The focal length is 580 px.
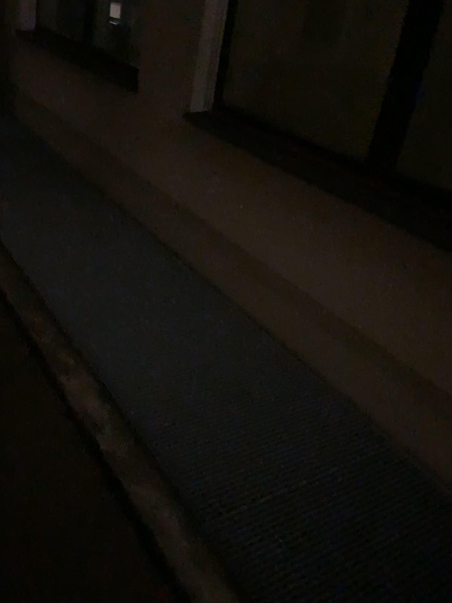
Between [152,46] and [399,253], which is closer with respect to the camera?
[399,253]

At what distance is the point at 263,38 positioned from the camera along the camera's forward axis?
3.29 m

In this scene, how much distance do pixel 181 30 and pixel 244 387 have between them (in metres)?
2.10

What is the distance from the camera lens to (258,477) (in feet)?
6.45

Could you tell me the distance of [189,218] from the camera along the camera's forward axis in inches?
135

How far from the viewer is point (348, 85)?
2.99 meters

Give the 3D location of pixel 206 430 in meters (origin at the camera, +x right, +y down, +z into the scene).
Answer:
(-0.07, 0.47, 2.13)

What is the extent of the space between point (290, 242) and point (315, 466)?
1067 mm

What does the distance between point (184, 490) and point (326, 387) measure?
92 centimetres

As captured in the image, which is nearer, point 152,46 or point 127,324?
point 127,324

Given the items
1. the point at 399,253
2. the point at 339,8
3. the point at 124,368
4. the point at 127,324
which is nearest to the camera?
the point at 399,253

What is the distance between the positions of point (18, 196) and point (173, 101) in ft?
4.27

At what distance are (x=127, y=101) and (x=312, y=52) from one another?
4.52 ft

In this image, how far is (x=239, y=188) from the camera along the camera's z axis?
296cm

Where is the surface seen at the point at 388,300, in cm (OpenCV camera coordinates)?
(64, -1, 225)

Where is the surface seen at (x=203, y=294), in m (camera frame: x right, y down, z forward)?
(-0.12, -0.04, 3.08)

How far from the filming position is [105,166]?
4.33 metres

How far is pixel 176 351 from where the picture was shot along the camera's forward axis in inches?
101

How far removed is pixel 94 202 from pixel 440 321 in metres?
2.75

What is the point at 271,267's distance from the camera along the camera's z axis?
283 cm

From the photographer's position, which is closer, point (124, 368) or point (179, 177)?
point (124, 368)

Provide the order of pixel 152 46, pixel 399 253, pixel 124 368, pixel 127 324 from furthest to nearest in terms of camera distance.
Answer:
pixel 152 46
pixel 127 324
pixel 124 368
pixel 399 253

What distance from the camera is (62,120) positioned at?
4.84m
